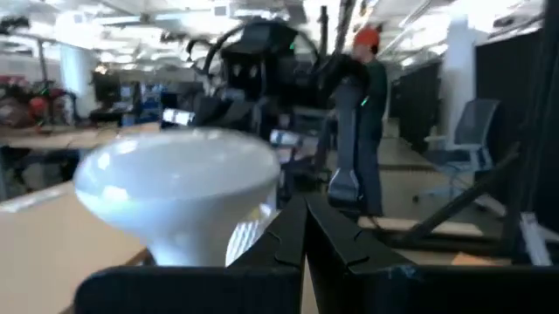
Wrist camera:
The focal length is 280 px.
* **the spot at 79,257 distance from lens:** 0.67 m
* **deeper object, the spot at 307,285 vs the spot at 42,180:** The spot at 42,180
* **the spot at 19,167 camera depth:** 2.79 m
